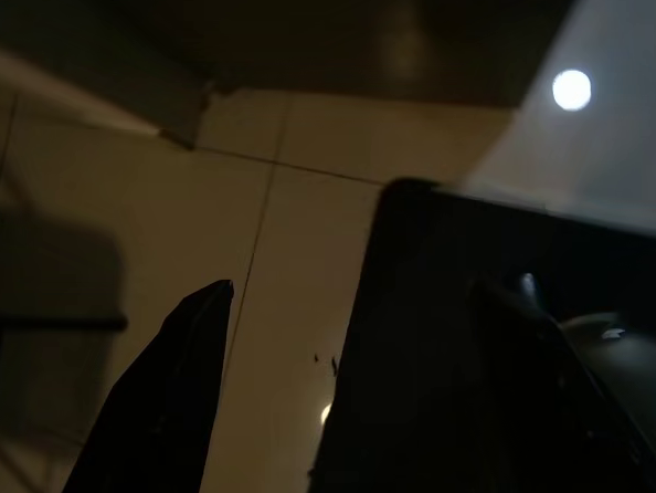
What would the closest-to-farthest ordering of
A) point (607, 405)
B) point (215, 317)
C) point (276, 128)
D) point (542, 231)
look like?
1. point (607, 405)
2. point (215, 317)
3. point (542, 231)
4. point (276, 128)

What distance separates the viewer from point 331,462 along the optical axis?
669 mm

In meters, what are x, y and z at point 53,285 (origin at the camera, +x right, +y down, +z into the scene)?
(-0.528, 0.076, 0.860)

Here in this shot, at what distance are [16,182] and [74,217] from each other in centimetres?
15.4

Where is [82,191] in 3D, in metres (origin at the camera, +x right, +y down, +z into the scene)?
(-0.464, -0.103, 0.846)

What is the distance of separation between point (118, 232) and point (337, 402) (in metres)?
0.50

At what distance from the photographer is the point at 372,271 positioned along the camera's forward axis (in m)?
0.67

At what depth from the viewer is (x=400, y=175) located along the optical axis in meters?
0.68

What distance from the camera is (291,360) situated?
706 millimetres

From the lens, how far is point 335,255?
2.263ft

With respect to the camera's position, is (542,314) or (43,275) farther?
(43,275)

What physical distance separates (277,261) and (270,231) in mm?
50

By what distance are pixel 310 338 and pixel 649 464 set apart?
652mm

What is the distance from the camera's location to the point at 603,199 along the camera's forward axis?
1.892ft

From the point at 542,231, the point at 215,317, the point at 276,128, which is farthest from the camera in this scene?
the point at 276,128

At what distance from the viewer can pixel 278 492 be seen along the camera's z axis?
2.279ft

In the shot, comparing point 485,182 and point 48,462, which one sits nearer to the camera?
point 485,182

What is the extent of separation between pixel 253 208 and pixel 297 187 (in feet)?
0.27

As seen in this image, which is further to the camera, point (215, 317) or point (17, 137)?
point (17, 137)

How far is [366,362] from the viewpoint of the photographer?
2.172ft

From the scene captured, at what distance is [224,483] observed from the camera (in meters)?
0.72

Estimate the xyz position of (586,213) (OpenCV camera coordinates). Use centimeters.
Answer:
(33.6, -4.2, 57.9)

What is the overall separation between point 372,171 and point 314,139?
0.363 feet
